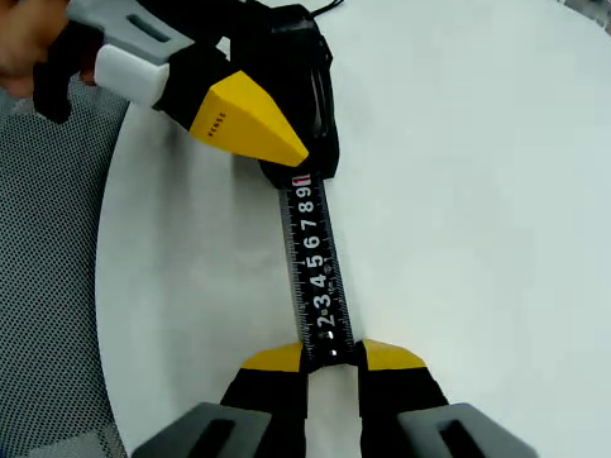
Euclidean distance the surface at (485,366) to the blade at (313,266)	11cm
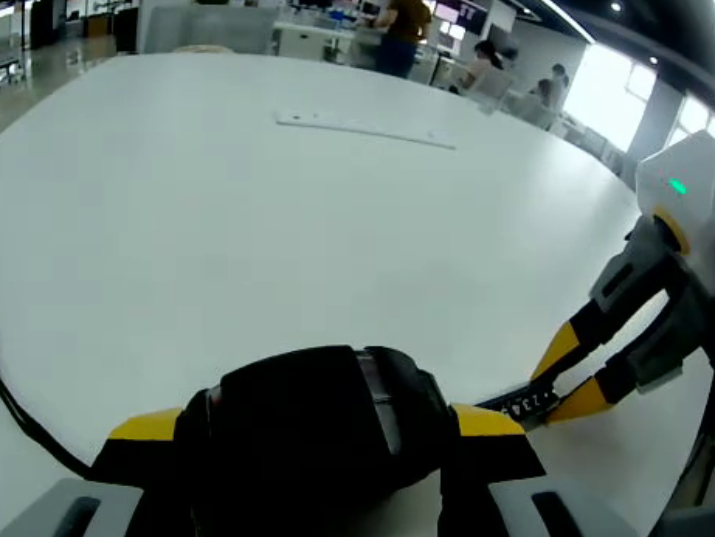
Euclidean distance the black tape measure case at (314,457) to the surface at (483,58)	343cm
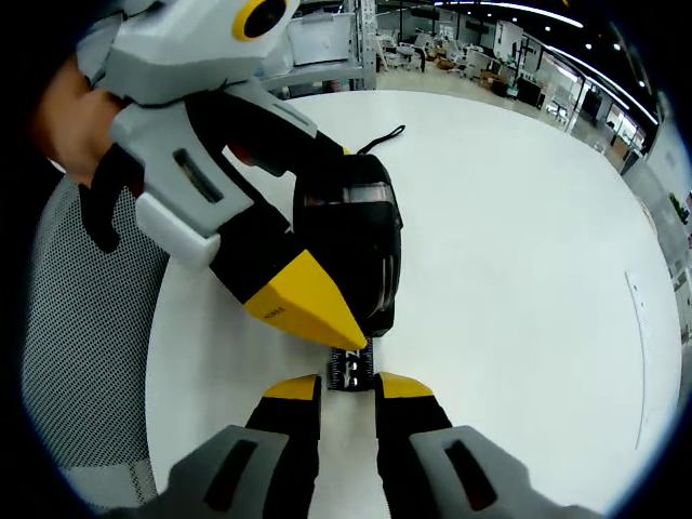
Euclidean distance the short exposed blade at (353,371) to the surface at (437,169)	21cm
